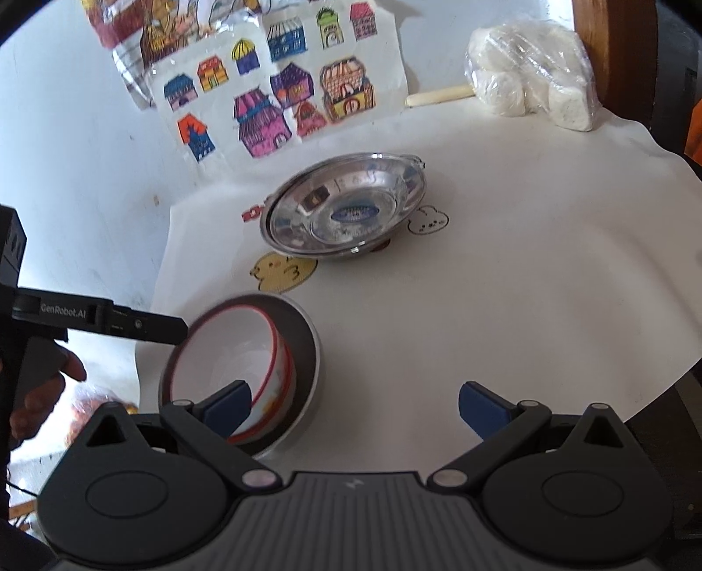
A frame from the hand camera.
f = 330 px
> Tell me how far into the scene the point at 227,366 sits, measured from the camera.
I'd say 20.9 centimeters.
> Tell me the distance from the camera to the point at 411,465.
Looks like 18.1 centimeters.
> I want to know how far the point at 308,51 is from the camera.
Roughly 36.4 centimeters from the viewpoint.
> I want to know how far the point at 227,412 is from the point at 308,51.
roughly 48.3 centimeters
